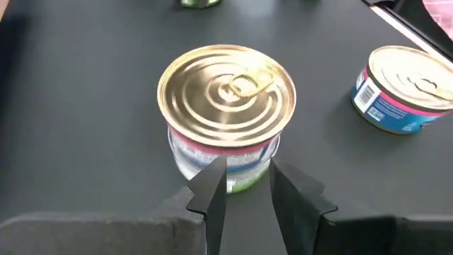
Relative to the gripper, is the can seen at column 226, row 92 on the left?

yep

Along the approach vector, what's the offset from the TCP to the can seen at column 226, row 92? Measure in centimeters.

5.0

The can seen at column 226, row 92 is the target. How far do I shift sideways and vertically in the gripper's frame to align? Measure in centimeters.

left: 1.1 and up: 2.7

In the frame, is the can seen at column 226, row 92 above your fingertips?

yep

